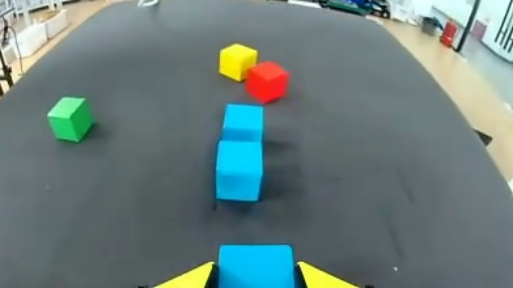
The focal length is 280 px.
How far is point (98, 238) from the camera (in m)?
0.16
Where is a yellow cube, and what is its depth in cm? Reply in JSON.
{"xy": [238, 58], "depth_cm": 28.5}
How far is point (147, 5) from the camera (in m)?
0.49
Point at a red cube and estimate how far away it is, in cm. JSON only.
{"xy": [267, 80], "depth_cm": 26.2}
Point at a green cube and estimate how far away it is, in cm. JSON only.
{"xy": [70, 117], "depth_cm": 19.4}
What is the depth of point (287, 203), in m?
0.20
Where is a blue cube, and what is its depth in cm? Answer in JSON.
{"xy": [255, 274], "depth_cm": 10.1}
